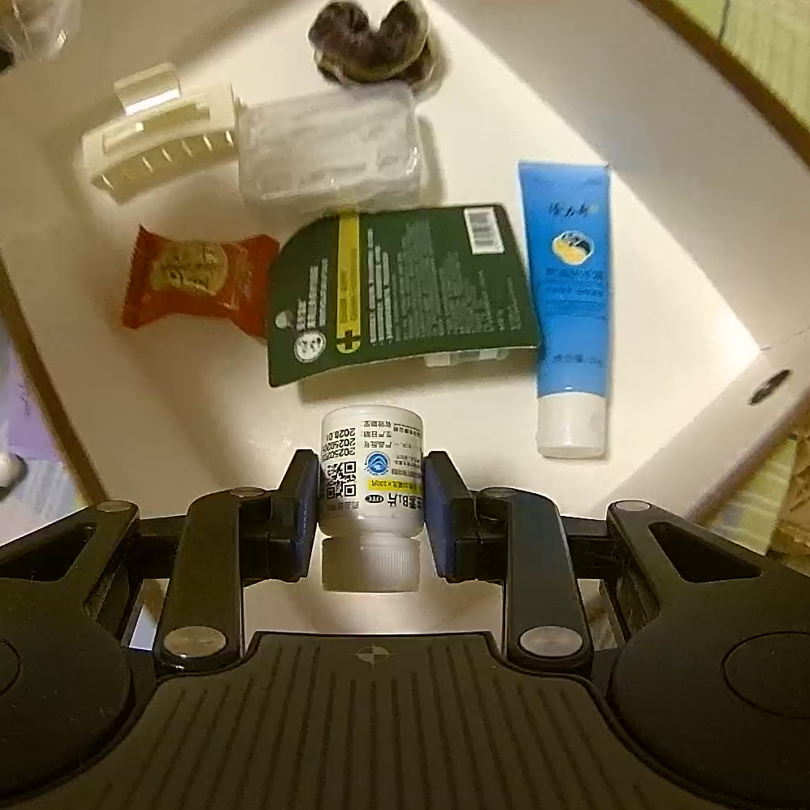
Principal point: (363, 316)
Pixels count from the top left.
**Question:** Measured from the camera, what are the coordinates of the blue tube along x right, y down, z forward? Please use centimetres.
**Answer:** [9.0, -5.7, 27.1]

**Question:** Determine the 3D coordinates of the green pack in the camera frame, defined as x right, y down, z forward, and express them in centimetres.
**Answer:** [-0.4, -1.4, 25.2]

